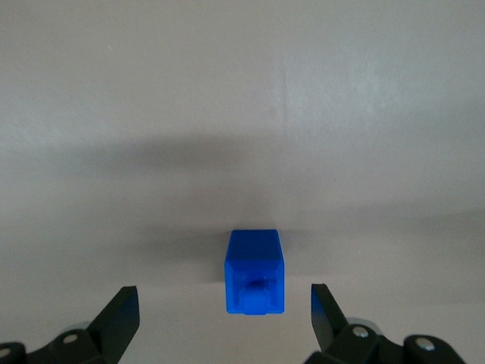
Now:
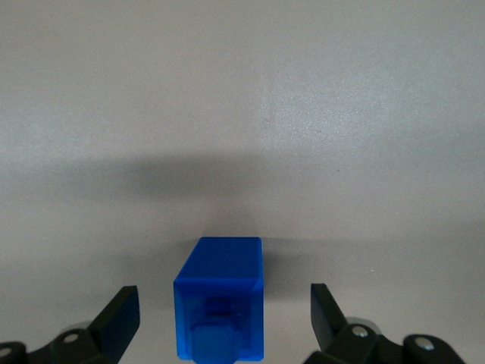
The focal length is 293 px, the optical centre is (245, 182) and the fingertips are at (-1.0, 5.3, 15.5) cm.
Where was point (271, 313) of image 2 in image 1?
[287, 284]
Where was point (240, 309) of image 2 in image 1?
[270, 280]
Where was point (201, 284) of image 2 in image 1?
[243, 264]
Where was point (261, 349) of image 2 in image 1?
[282, 306]
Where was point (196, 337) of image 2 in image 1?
[243, 297]
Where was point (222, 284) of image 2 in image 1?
[257, 263]
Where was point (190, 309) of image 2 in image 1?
[237, 279]
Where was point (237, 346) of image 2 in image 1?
[268, 303]
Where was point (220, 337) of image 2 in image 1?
[258, 297]
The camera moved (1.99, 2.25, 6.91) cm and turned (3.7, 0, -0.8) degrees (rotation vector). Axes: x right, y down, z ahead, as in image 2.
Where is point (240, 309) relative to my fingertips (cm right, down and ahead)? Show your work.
Match in image 1: (270, 280)
Lens distortion: small
With the camera's turn undone = (270, 280) rotated by (-3.7, 0, 0.8) degrees = (269, 302)
Parallax in x = 269 - 240 = 29 px
Pixels from centre = 269 - 245 = 24 px
Depth = (focal length · move right - pixels from centre · move ahead) / parallax = (293 · 1.99 - 24 · 6.91) / 29 = (583.07 - 165.84) / 29 = 417.23 / 29 = 14.4 cm
Right of the camera = (x - centre x) · depth / focal length = (240 - 245) · 14.4 / 293 = -0.2 cm
Down from the camera = (y - centre y) · depth / focal length = (309 - 182) · 14.4 / 293 = 6.2 cm
Offset = (right, down, depth) - fingertips = (-0.2, 6.2, 14.4) - (-1.0, 5.3, 15.5) = (0.8, 0.9, -1.1) cm
Would the fingertips close on that exact spot? yes
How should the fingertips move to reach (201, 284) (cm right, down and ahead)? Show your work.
Match in image 1: (243, 264)
Lens distortion: small
With the camera's turn undone = (243, 264) rotated by (-3.7, 0, 0.8) degrees = (242, 285)
Parallax in x = 242 - 201 = 41 px
Pixels from centre = 242 - 245 = -3 px
Depth = (focal length · move right - pixels from centre · move ahead) / parallax = (293 · 1.99 - (-3) · 6.91) / 41 = (583.07 - (-20.73)) / 41 = 603.8 / 41 = 14.7 cm
Right of the camera = (x - centre x) · depth / focal length = (201 - 245) · 14.7 / 293 = -2.2 cm
Down from the camera = (y - centre y) · depth / focal length = (284 - 182) · 14.7 / 293 = 5.1 cm
Offset = (right, down, depth) - fingertips = (-2.2, 5.1, 14.7) - (-1.0, 5.3, 15.5) = (-1.2, -0.2, -0.8) cm
Would the fingertips close on that exact spot? yes
